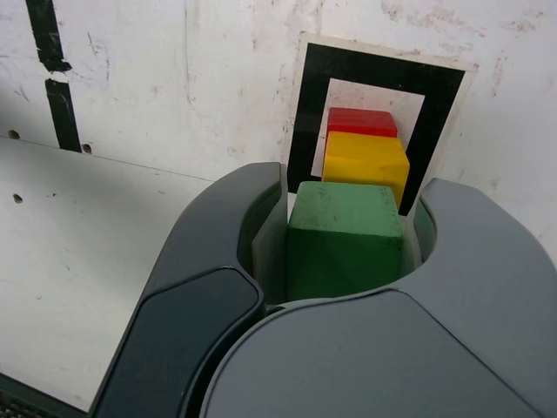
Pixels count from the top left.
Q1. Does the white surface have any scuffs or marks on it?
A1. Yes, it has scuffs, smudges and scratches in several places.

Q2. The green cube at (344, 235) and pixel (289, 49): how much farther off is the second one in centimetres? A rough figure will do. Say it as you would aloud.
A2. Ten centimetres

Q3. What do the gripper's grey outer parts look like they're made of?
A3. They look like they're made of smooth, matte plastic.

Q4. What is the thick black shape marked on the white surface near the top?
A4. A square outline

